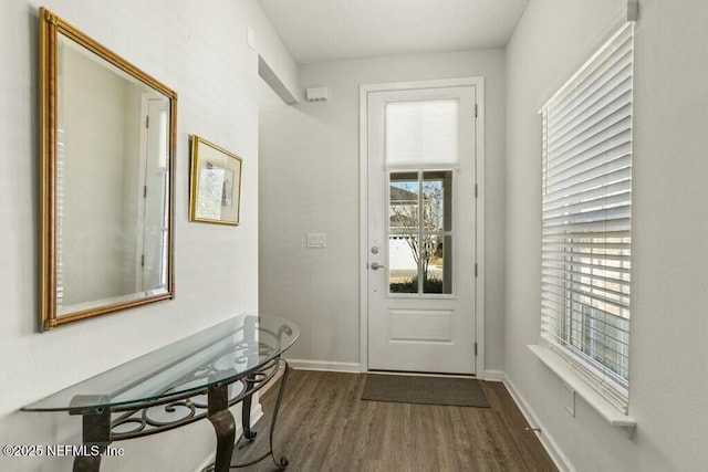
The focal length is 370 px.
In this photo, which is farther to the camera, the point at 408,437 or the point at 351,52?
the point at 351,52

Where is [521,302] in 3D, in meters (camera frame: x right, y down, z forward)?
(1.15, 0.45, 2.52)

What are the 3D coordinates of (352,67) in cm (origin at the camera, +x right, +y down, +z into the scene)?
(-1, -145, 317)

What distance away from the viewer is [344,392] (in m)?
2.73

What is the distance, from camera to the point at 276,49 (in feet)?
8.95

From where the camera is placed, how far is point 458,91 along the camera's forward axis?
119 inches

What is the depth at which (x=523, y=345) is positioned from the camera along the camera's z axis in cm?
247

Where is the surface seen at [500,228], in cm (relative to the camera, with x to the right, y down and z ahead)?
(119, -6, 299)

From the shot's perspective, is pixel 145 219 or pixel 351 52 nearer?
pixel 145 219

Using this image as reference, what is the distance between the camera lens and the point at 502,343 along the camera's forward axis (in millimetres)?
2980

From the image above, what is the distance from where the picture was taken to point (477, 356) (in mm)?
3010

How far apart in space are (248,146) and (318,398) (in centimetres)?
179

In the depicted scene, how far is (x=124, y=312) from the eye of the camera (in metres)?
1.26

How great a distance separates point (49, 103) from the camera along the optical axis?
3.15 ft

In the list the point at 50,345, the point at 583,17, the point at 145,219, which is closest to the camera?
the point at 50,345

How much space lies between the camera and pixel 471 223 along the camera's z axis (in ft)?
9.92

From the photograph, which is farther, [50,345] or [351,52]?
[351,52]

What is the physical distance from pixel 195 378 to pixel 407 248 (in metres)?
2.21

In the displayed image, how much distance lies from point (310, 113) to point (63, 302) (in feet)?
8.45

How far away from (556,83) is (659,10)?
32.0 inches

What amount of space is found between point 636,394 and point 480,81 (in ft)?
8.28

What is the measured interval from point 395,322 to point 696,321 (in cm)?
228

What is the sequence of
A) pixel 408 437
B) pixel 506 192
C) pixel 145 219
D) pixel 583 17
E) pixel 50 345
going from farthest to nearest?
1. pixel 506 192
2. pixel 408 437
3. pixel 583 17
4. pixel 145 219
5. pixel 50 345
